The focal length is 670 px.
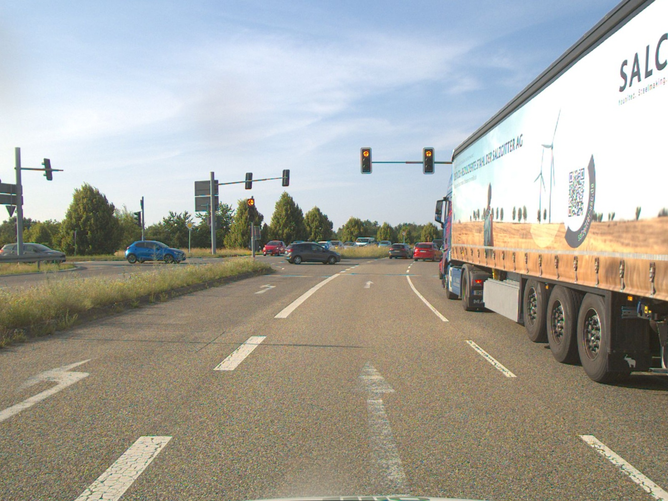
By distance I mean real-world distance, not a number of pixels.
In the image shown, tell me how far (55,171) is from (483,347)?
43.3 meters

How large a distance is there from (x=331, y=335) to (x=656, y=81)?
256 inches

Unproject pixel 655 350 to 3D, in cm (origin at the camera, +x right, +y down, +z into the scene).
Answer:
(339, 100, 708)

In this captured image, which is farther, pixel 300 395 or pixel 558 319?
pixel 558 319

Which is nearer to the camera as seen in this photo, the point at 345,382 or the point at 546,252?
the point at 345,382

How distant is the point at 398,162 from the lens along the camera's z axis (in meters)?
39.8

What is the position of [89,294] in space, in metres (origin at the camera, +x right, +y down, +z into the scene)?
(-5.25, 0.91, 14.53)

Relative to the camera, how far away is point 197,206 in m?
62.2

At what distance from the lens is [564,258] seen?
862 cm

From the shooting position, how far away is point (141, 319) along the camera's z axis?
1354 cm

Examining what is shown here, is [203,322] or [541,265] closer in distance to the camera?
[541,265]

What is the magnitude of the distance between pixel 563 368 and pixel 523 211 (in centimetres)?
314

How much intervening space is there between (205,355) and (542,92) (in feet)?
20.1

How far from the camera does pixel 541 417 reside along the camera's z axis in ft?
19.9

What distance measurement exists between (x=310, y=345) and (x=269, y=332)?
5.31 ft

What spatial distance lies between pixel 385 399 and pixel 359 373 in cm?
142

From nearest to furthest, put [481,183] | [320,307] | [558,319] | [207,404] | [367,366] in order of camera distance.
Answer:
[207,404] → [367,366] → [558,319] → [481,183] → [320,307]

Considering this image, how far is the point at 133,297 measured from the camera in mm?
16484

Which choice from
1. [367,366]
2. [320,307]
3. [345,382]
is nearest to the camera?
[345,382]

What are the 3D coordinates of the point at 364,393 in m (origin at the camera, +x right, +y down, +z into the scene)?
(0.31, 1.39, 6.86)

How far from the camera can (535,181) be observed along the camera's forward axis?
1033cm

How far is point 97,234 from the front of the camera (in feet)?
231

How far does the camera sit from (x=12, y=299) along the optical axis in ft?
38.7
